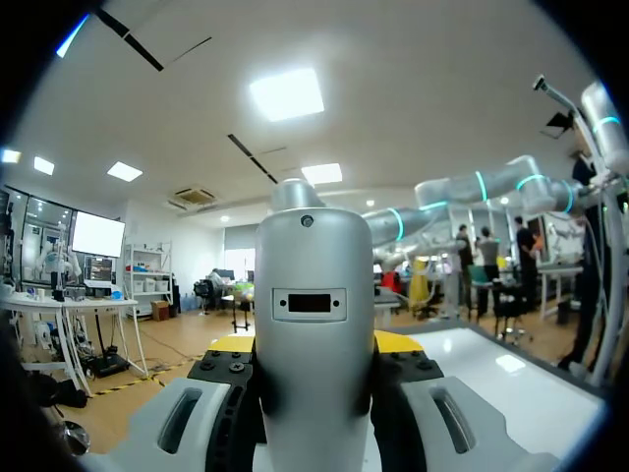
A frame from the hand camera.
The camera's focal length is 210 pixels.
**What margin of depth does the spot at (x=455, y=281) have over the spot at (x=333, y=383), in centimeters? A rough figure will do. Digits only.**
193

**Estimate depth: the spot at (x=293, y=159). Report lengths in centimeters. A rough figure will do. Digits only.**
291

**Is the inspection probe at (x=315, y=325) nearer than 10 cm to the camera or not?**
yes

**In terms of depth, which comes first from the camera: the spot at (x=346, y=351) or the spot at (x=368, y=206)?**
spot at (x=346, y=351)

**whats closer to the camera the spot at (x=271, y=100) or the spot at (x=321, y=328)**
spot at (x=321, y=328)

**Could you tell me how far apart the inspection probe at (x=315, y=325) and the spot at (x=368, y=206) really are, in centimeters? A rough figure will do. Digits only.**
498

